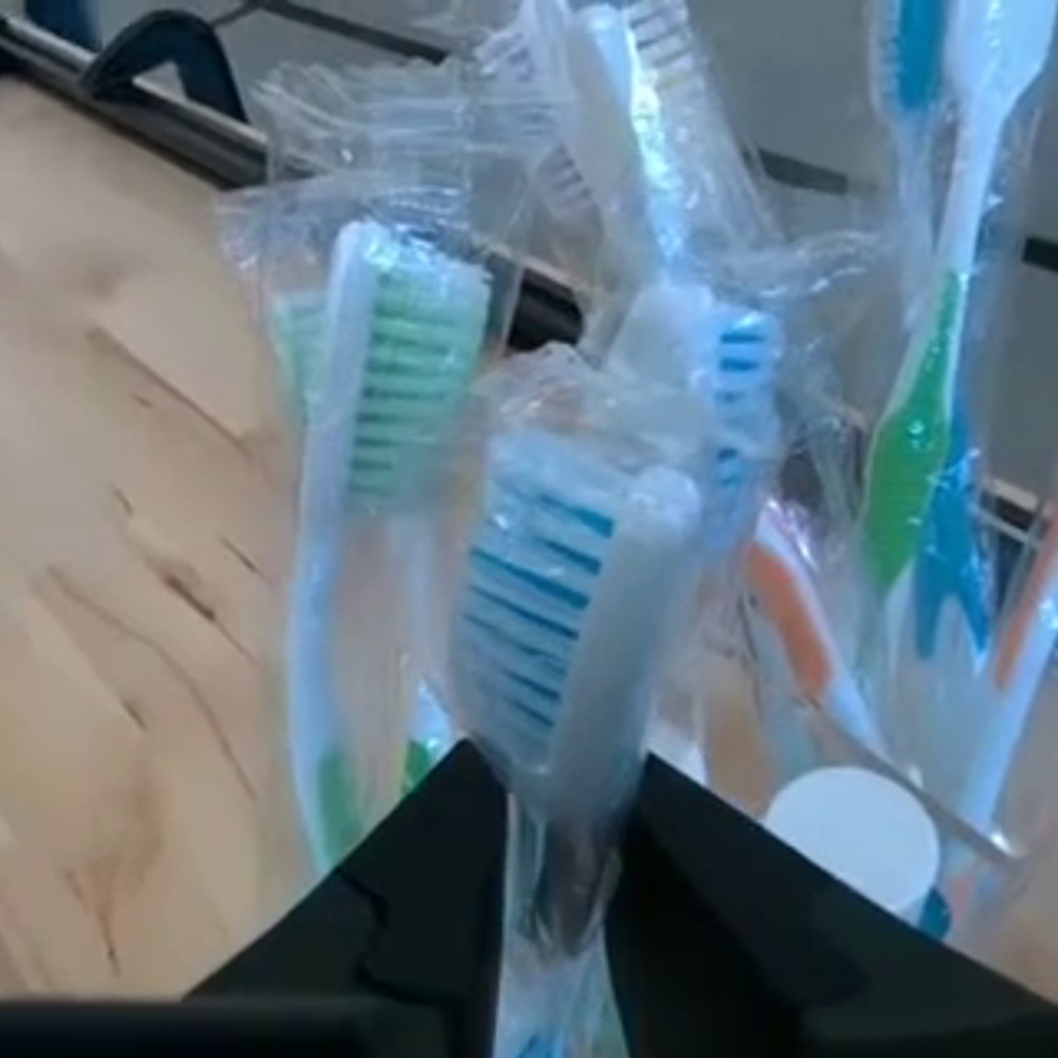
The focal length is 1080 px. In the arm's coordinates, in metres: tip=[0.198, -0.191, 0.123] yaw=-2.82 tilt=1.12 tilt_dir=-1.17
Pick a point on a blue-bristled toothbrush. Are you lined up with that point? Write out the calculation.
Blue-bristled toothbrush: at (891, 517)
Where the gripper would land if lowered vertically: (550, 780)
Error right in the image ≈ 0.060 m
Error up in the image ≈ 0.076 m
Image right, in the arm's axes = (cos(yaw), sin(yaw)) = (cos(-2.82), sin(-2.82)) = (-0.949, -0.316)
Image up, in the arm's axes = (-sin(yaw), cos(yaw)) = (0.316, -0.949)
Move = error right * image right + error up * image up = 0.060 * (-0.949, -0.316) + 0.076 * (0.316, -0.949) = (-0.033, -0.091) m
New position = tip + move = (0.198, -0.191) + (-0.033, -0.091) = (0.165, -0.282) m
Distance to move = sqrt((-0.033)^2 + (-0.091)^2) = 0.097 m
Lined up (within 0.02 m)? 0.097 >= 0.02, so no
